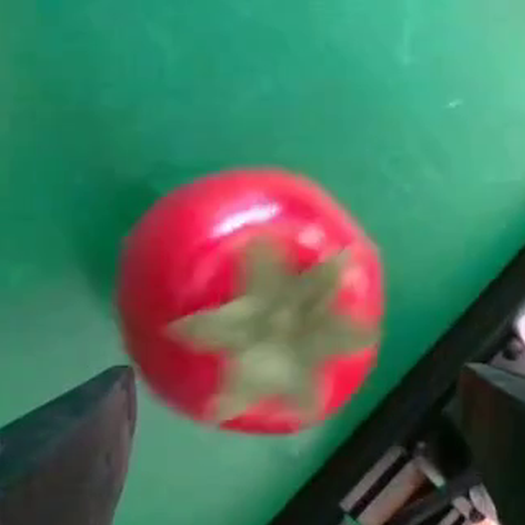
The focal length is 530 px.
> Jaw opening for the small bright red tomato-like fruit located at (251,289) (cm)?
6.5 cm.
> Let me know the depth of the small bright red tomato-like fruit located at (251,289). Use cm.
12.0 cm.
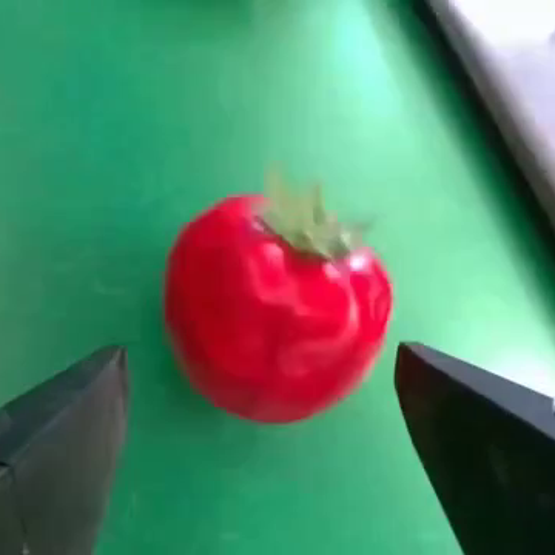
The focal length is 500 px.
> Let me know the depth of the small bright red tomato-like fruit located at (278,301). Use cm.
12.3 cm.
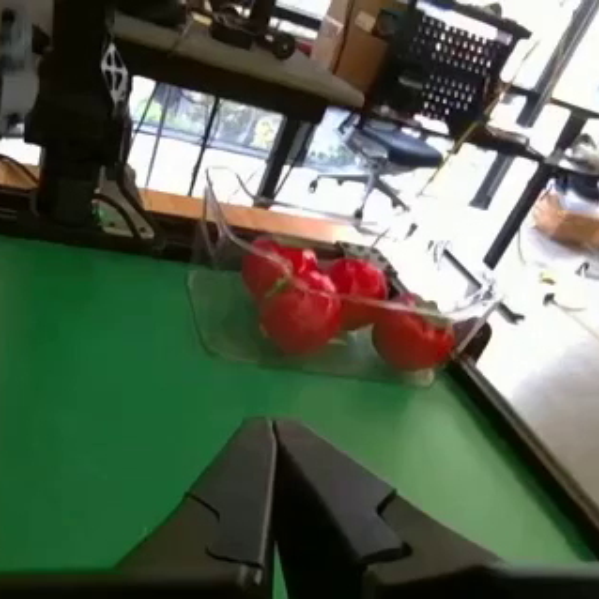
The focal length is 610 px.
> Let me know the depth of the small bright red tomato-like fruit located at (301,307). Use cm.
49.4 cm.
